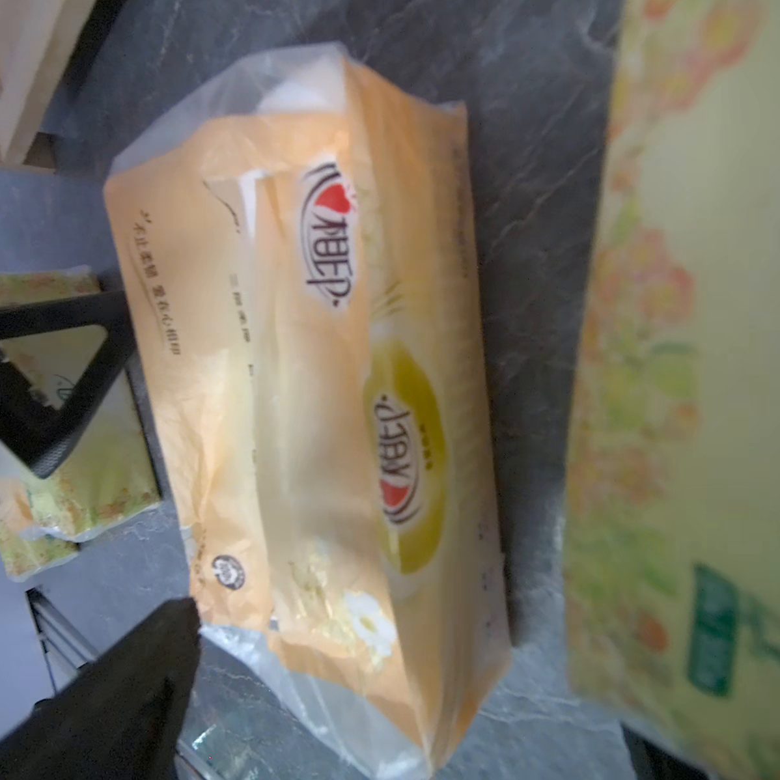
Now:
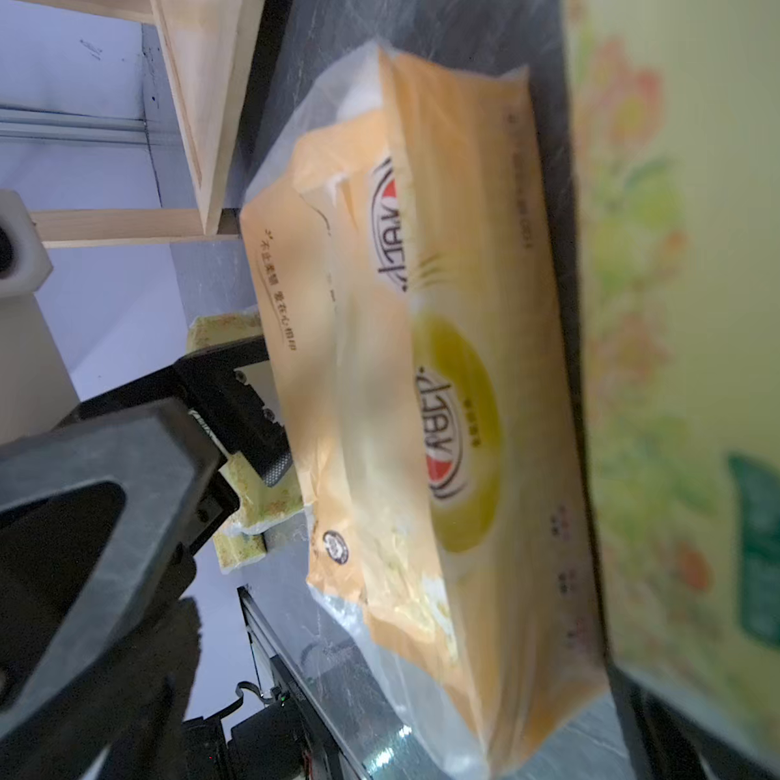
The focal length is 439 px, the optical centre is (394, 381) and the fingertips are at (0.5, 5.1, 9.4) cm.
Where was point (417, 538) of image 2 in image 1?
[341, 558]
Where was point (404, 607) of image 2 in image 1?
[322, 626]
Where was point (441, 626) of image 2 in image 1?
[362, 639]
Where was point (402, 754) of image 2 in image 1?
[274, 755]
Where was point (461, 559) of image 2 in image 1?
[412, 579]
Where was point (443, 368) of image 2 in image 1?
[402, 395]
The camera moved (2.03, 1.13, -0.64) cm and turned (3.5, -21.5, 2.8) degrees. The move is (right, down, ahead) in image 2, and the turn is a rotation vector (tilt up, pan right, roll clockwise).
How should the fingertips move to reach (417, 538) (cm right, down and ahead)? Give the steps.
In image 1: (341, 558)
Lens distortion: small
Corrected for the turn = (341, 558) rotated by (-3.5, 21.5, -2.8) degrees = (519, 595)
Parallax in x = 519 - 417 = 102 px
Pixels from centre = 519 - 394 = 125 px
Depth = (focal length * move right - pixels from centre * move ahead) / parallax = (439 * 2.03 - 125 * (-0.64)) / 102 = (891.17 - (-80)) / 102 = 971.17 / 102 = 9.5 cm
Right of the camera: about 0.5 cm
Down from the camera: about 3.2 cm
Offset = (right, down, depth) - fingertips = (0.5, 3.2, 9.5) - (0.5, 5.1, 9.4) = (0.0, -1.9, 0.1) cm
If I closed now, would that point be between the fingertips? maybe
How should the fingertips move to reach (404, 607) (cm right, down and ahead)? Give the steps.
In image 1: (322, 626)
Lens distortion: small
Corrected for the turn = (322, 626) rotated by (-3.5, 21.5, -2.8) degrees = (503, 666)
Parallax in x = 503 - 404 = 99 px
Pixels from centre = 503 - 394 = 109 px
Depth = (focal length * move right - pixels from centre * move ahead) / parallax = (439 * 2.03 - 109 * (-0.64)) / 99 = (891.17 - (-69.76)) / 99 = 960.93 / 99 = 9.7 cm
Right of the camera: about 0.2 cm
Down from the camera: about 4.7 cm
Offset = (right, down, depth) - fingertips = (0.2, 4.7, 9.7) - (0.5, 5.1, 9.4) = (-0.3, -0.4, 0.3) cm
If I closed now, would that point be between the fingertips? yes
